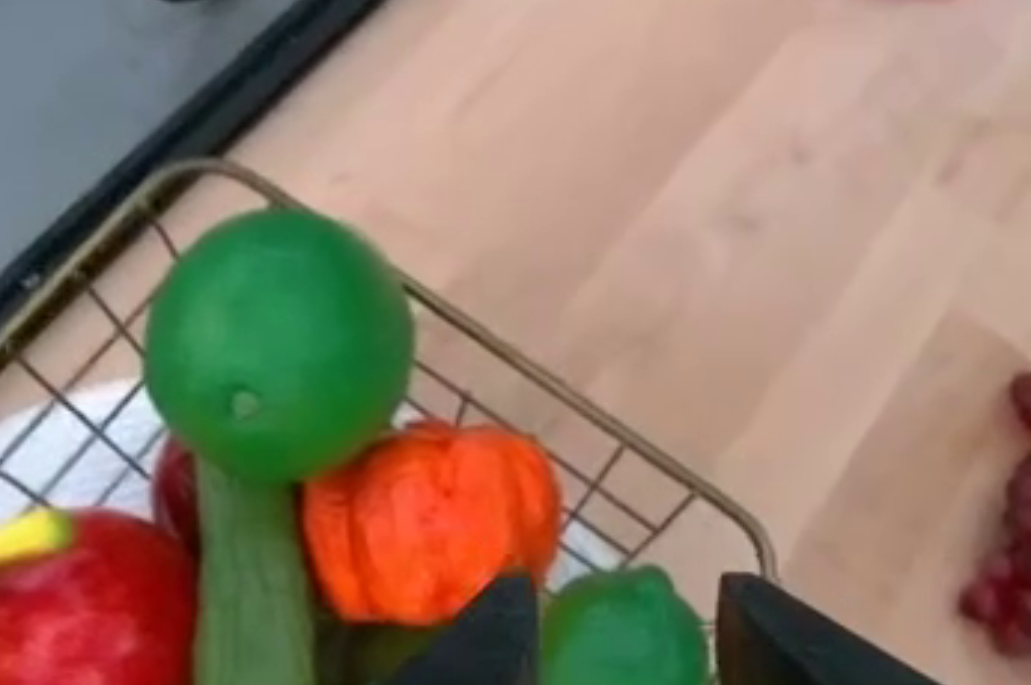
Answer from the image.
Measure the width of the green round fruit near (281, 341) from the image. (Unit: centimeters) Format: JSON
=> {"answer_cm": 6.8}
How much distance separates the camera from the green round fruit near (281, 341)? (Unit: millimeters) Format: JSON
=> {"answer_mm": 225}
